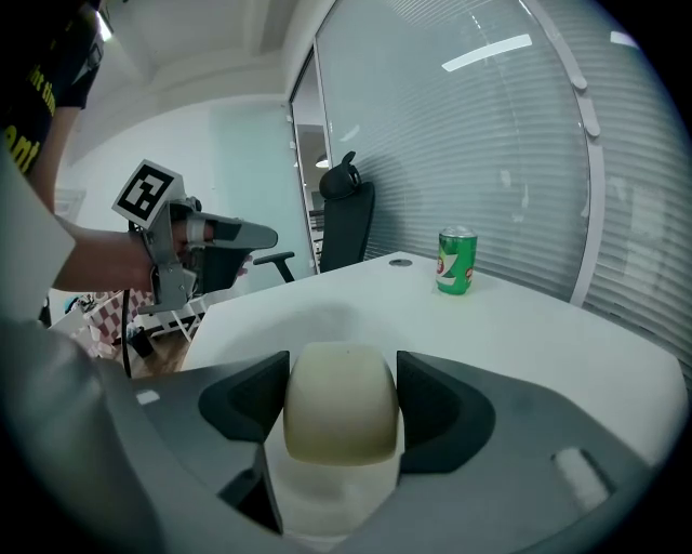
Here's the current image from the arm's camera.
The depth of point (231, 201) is 1.434 meters.
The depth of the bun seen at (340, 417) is 0.058 meters.
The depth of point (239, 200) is 1.466 meters.
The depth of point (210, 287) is 0.183 meters.
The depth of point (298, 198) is 1.741 meters.
